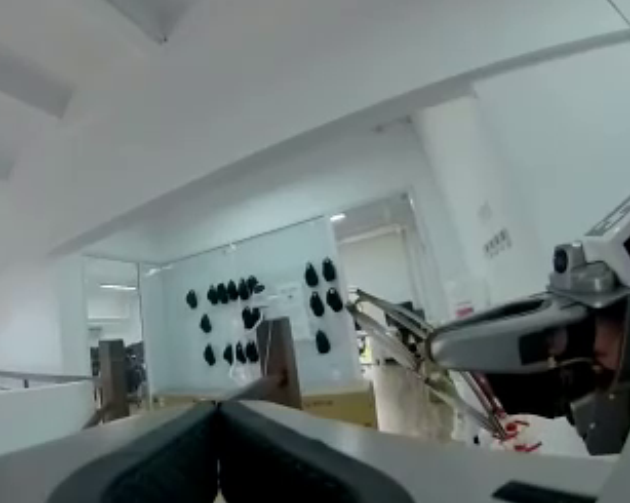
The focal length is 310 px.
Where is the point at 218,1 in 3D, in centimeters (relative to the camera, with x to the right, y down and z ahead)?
(-56.9, -183.6, 181.8)

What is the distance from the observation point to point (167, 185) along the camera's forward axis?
171.3 cm

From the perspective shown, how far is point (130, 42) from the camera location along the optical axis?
181.5 centimetres

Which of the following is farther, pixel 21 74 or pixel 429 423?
pixel 429 423

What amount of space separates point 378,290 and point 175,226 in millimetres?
4276

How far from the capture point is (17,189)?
2417mm

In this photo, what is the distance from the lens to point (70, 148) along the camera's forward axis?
2.140 meters

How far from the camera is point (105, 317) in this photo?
577.9cm

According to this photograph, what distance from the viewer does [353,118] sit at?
4.882ft

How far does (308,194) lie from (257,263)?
0.994 m

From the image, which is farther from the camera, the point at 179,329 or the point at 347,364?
the point at 179,329

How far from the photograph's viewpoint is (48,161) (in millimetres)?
2250

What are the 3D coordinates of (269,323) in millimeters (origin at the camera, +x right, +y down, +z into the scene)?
(-207, 347, 1467)

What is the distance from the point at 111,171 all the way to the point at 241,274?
2011 mm

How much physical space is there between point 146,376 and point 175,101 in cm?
316.7

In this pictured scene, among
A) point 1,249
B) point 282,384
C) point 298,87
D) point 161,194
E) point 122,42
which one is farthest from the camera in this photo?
point 1,249

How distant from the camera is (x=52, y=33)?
155.0cm

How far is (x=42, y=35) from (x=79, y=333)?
2837mm

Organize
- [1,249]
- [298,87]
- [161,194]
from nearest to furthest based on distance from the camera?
1. [298,87]
2. [161,194]
3. [1,249]

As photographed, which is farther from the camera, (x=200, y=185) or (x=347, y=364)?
(x=347, y=364)

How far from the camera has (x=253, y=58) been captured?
1649 millimetres

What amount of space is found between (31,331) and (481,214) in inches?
164.10

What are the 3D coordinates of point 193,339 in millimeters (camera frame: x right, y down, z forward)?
(-1477, 1138, 3607)
